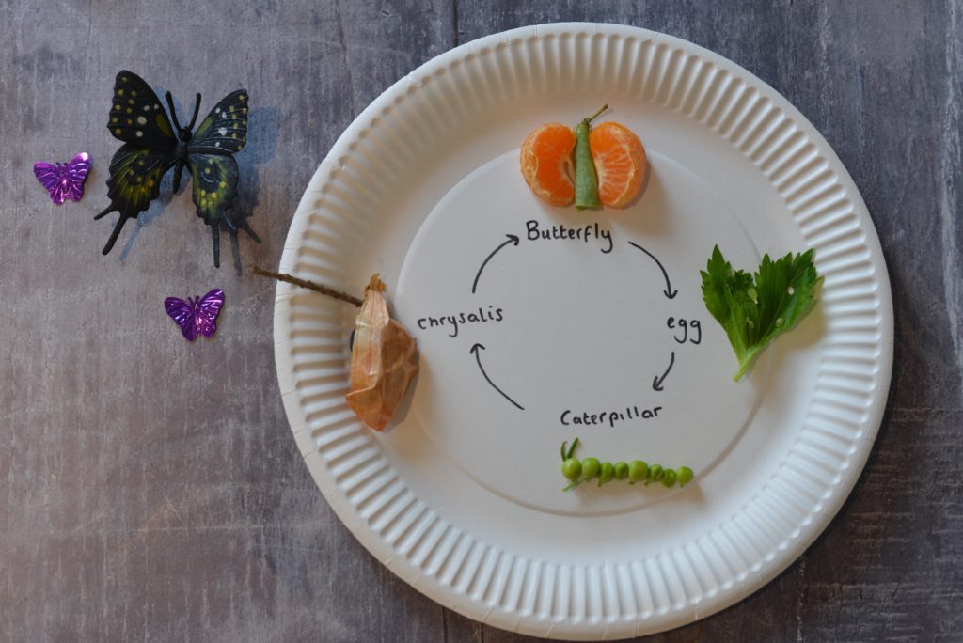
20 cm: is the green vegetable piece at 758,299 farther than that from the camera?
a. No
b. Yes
b. Yes
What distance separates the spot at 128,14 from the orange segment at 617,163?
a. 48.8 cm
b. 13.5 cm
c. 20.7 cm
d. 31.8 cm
c. 20.7 cm
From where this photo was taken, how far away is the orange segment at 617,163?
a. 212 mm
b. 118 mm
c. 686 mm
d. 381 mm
d. 381 mm
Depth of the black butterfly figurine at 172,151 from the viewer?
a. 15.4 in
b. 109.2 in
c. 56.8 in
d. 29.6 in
a. 15.4 in
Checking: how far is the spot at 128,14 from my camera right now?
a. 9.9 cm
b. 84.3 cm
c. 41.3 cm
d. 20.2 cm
c. 41.3 cm
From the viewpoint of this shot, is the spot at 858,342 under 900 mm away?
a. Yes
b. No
a. Yes
